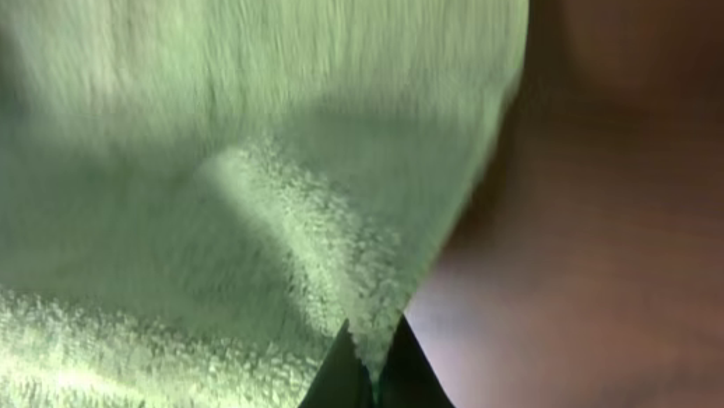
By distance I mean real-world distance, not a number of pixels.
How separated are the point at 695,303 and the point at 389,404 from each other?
133 millimetres

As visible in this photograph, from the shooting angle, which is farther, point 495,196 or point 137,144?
point 137,144

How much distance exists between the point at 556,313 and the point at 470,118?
7.5 cm

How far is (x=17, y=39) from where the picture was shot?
197mm

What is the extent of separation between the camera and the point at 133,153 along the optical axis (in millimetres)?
188

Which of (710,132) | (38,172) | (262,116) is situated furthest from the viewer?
(38,172)

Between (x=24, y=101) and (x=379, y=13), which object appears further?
(x=24, y=101)

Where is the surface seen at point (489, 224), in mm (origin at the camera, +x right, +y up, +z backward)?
(46, -7, -162)

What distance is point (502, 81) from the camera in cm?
15.3

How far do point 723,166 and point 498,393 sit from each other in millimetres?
107

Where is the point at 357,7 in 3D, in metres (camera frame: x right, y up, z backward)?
(-0.002, 0.067, -0.152)

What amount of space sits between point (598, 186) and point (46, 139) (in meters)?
0.223

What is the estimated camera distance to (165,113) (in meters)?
0.186

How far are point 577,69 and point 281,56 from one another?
105 mm

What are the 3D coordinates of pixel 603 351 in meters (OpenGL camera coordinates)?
(0.083, -0.050, -0.156)

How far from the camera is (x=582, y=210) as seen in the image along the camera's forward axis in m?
0.152

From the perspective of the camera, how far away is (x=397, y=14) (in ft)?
0.493

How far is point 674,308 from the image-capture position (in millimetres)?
147

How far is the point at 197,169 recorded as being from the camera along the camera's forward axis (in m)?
0.178

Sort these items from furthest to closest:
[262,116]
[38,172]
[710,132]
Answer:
1. [38,172]
2. [262,116]
3. [710,132]

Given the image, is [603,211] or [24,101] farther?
[24,101]

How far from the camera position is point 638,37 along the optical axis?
141 mm

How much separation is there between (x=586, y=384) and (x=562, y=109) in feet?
0.314
